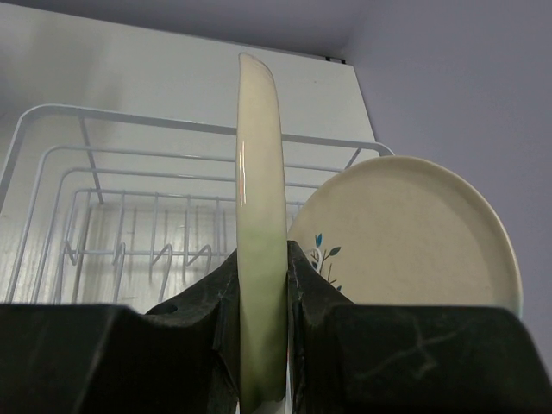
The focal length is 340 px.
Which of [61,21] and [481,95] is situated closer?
[481,95]

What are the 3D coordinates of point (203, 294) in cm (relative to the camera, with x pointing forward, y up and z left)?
(8.6, -2.3, 2.0)

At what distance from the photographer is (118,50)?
430mm

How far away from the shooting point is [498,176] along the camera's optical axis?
311 millimetres

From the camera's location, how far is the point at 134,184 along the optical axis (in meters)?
0.353

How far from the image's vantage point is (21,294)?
0.915 feet

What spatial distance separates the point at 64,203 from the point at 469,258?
0.346m

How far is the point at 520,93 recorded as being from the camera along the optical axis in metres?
0.293

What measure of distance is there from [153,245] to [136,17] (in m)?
0.368

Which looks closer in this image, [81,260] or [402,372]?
[402,372]

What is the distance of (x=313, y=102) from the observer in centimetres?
49.2

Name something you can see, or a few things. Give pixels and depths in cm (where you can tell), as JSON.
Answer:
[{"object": "rack", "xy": [129, 172], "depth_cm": 33.0}, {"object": "blue sprig", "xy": [335, 251]}]

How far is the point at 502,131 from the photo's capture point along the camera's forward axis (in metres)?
0.307

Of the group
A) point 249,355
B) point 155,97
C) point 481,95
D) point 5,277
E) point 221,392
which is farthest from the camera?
point 155,97

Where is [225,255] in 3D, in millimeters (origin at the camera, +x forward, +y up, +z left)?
(346, -52, 59)

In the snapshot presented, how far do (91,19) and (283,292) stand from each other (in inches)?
19.91

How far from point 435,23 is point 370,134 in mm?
159

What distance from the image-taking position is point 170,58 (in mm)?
449
